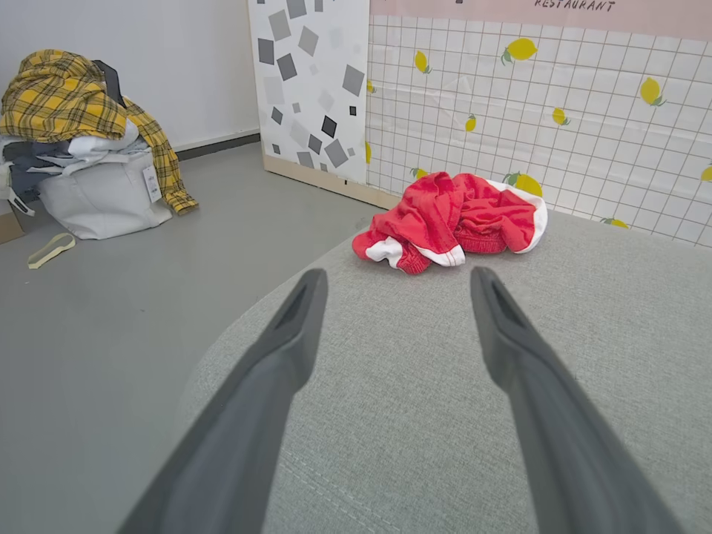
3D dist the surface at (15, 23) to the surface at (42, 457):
50.8 inches.
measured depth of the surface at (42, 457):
24.5 inches.
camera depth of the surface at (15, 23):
43.3 inches.
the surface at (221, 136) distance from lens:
71.8 inches.
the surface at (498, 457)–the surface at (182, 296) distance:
35.5 inches.
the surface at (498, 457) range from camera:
9.0 inches.
